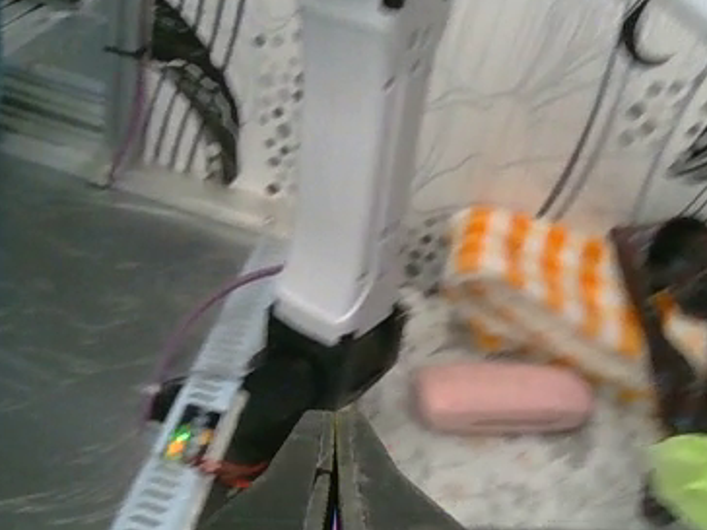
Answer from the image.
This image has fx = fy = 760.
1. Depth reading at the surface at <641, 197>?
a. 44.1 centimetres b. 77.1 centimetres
b. 77.1 centimetres
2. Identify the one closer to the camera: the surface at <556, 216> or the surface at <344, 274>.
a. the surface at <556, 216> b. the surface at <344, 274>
b. the surface at <344, 274>
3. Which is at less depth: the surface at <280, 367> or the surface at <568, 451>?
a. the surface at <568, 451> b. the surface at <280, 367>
b. the surface at <280, 367>
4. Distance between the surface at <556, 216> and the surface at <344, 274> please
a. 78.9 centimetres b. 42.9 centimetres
b. 42.9 centimetres
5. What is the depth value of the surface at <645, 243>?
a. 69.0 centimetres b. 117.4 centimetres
a. 69.0 centimetres
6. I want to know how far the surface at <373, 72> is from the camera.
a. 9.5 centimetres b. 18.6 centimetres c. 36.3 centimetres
c. 36.3 centimetres
